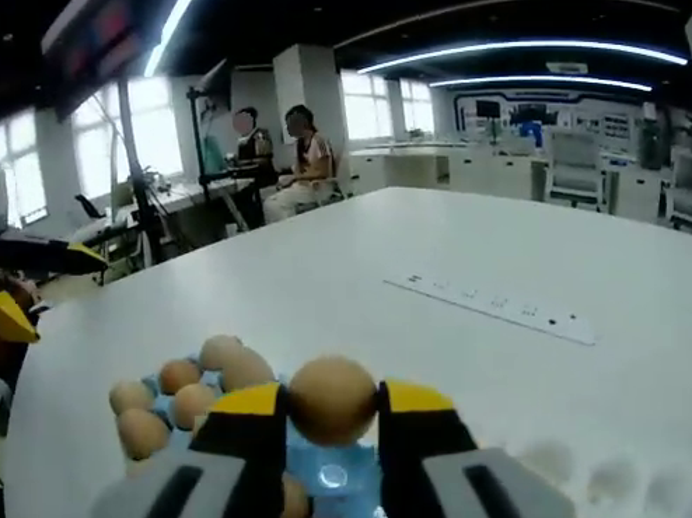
| closest between the spot at <161, 161> and the spot at <443, 217> | The spot at <443, 217> |
| more distant: the spot at <318, 69> or the spot at <297, 321> | The spot at <318, 69> |
| the spot at <496, 163> depth (from camera) | 2.08 metres |
